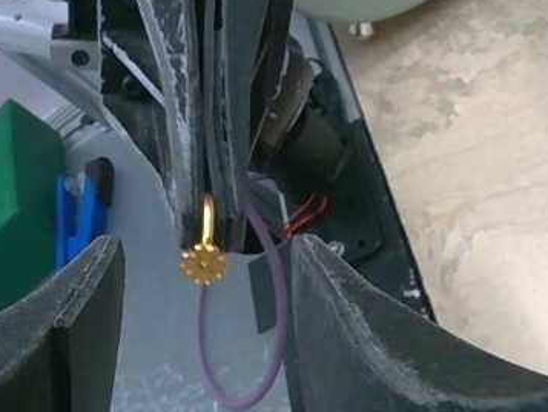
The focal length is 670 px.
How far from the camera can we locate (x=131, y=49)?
0.620ft

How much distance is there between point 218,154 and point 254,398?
0.353 metres

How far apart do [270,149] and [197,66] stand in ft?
0.942

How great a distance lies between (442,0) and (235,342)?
32.9 centimetres

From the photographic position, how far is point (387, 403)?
0.069m

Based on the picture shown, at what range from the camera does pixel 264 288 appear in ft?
1.726

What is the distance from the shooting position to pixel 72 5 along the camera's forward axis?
207 millimetres

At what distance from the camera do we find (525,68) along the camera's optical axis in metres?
0.485

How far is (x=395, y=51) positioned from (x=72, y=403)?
1.728 ft

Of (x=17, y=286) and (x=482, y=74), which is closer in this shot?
(x=482, y=74)

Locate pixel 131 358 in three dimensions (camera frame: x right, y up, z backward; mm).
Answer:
(-128, -135, -588)

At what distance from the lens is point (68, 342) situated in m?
0.088

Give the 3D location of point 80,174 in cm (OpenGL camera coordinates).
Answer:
(-22.7, 3.7, -76.2)

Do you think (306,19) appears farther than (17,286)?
No

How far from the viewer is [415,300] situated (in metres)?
0.448

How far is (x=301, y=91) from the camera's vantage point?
45.6 cm

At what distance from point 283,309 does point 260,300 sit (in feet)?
0.092

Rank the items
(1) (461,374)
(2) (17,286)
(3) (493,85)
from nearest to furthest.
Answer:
(1) (461,374), (3) (493,85), (2) (17,286)

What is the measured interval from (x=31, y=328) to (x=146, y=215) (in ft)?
1.943

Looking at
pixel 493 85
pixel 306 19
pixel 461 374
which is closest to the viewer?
pixel 461 374

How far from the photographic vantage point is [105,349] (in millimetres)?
115

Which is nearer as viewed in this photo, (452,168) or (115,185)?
(452,168)

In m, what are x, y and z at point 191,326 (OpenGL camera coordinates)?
(-0.071, -0.100, -0.559)
